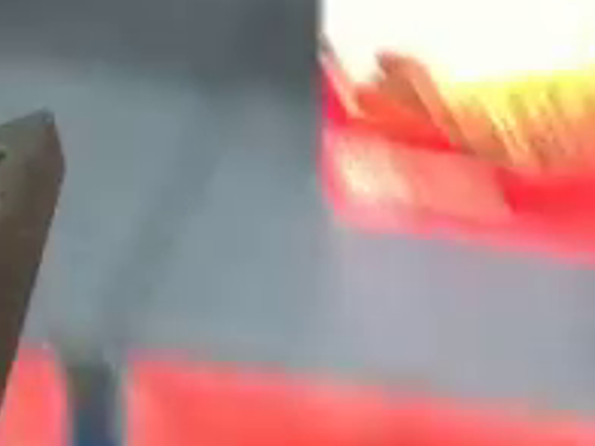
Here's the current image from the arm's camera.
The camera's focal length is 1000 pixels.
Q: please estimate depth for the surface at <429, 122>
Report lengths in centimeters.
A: Somewhere near 31.1 cm.
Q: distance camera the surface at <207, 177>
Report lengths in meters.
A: Maybe 0.356 m.
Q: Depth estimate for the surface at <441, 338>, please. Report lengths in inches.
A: About 11.7 in.
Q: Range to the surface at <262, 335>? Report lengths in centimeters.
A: Maybe 30.1 cm.
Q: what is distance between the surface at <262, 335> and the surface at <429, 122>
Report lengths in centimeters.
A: It comes to 8.4 cm.
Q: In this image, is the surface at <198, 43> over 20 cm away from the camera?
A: yes
